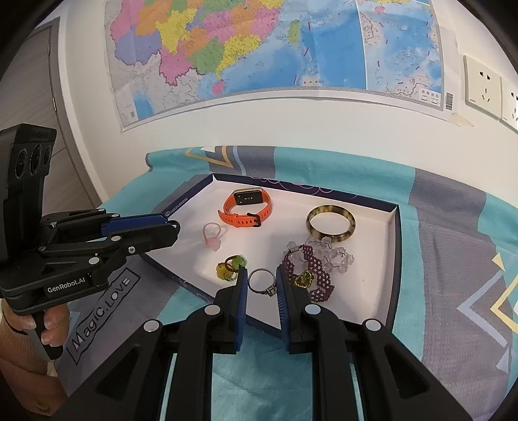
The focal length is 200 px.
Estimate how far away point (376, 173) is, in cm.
27.4
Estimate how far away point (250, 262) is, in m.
0.21
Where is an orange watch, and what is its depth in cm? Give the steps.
Location: (245, 196)
Endpoints: (223, 207), (272, 207)
Span in the image = 272 − 223 = 49 px
Real span ≈ 6.9 cm
Distance = focal length × real span ÷ span in the image = 200 × 6.9 ÷ 49 = 28.2 cm
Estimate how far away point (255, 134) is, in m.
0.36
